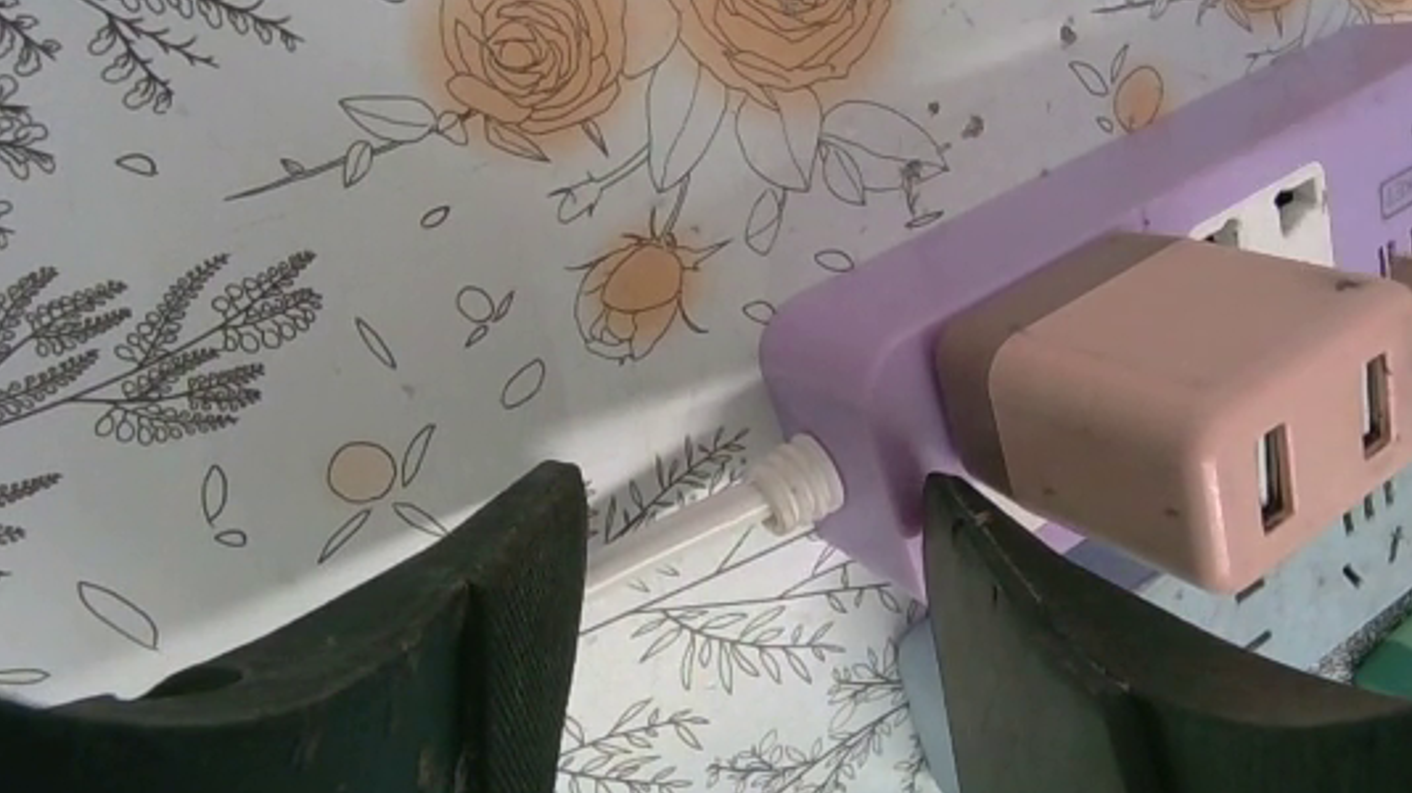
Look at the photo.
how wide would u say the plug at [1183, 397] is
In cm, please. Tell me briefly.
Answer:
Roughly 5.8 cm.
